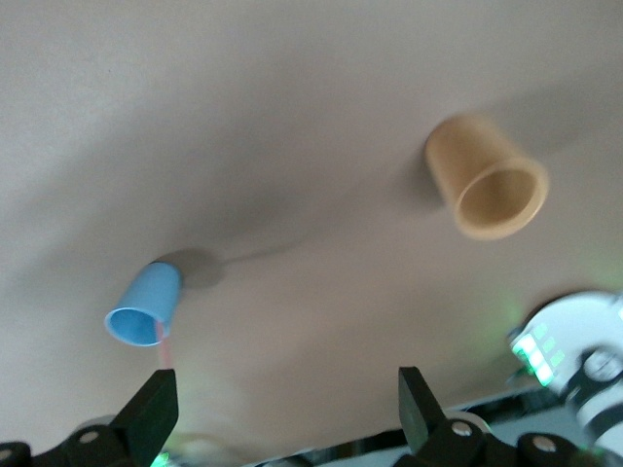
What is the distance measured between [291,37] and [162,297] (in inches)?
14.04

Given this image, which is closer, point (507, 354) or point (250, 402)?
point (507, 354)

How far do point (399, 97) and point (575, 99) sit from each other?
0.631 feet

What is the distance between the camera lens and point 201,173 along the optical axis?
0.470 m

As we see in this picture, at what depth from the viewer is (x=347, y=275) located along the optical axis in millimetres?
572

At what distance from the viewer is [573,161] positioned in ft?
1.483

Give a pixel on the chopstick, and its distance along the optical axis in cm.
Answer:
(163, 353), 69.6 cm

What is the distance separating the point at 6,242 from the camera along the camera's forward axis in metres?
0.541

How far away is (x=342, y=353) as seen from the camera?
2.263ft

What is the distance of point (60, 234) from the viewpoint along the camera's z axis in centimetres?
53.0

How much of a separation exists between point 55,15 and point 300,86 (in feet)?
0.811

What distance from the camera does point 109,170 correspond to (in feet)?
1.537

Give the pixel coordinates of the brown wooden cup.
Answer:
(488, 180)

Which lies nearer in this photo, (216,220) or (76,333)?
(216,220)

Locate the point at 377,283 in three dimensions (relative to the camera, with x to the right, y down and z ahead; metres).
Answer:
(0.097, 0.075, 0.580)

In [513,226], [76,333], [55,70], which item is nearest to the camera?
[513,226]

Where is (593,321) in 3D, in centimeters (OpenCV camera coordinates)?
(41.0, 12.7, 54.7)

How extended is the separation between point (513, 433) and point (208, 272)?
1.249 m

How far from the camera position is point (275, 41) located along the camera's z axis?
37.8 cm
